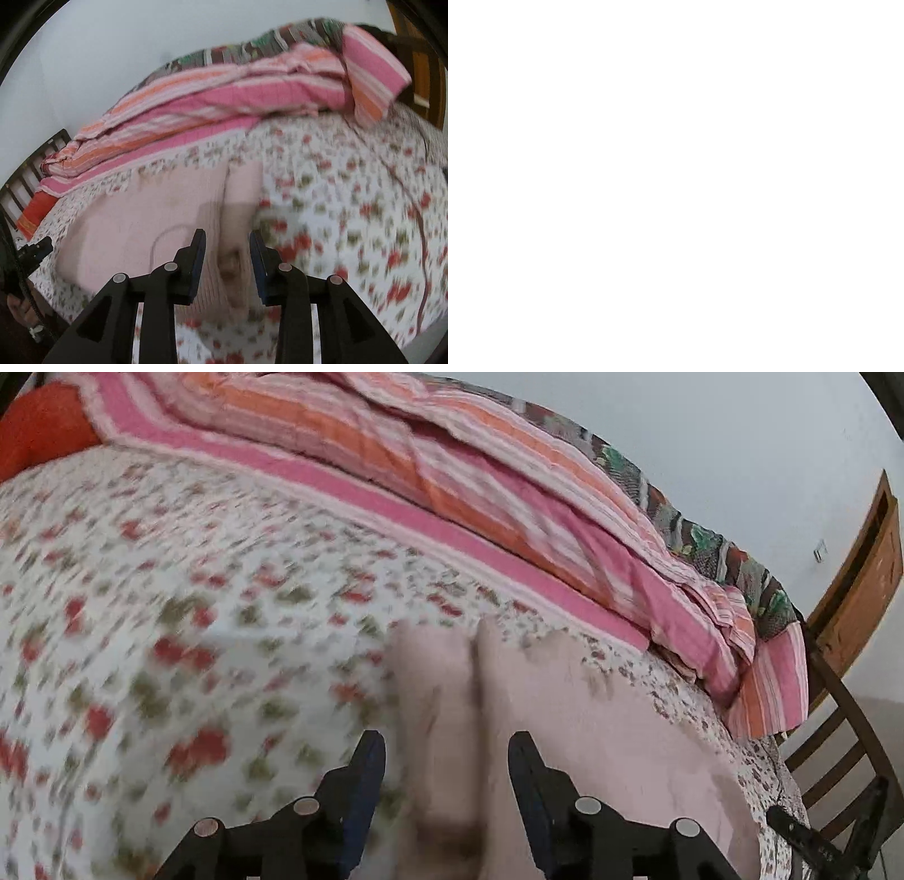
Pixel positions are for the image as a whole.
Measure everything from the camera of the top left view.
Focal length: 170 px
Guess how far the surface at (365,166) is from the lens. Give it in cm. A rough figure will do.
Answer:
21 centimetres from the camera.
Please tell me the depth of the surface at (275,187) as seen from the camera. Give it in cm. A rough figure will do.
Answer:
Depth: 24 centimetres.
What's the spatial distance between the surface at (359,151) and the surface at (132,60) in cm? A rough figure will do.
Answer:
I'd say 97 centimetres.
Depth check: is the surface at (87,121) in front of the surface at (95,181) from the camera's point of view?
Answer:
No
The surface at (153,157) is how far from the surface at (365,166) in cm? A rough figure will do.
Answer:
approx 53 centimetres
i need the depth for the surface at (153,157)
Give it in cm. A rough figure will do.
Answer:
49 centimetres or so.
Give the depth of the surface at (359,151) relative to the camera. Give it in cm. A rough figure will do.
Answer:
The surface at (359,151) sits about 25 centimetres away.
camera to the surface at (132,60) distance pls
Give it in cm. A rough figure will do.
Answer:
Somewhere near 57 centimetres.
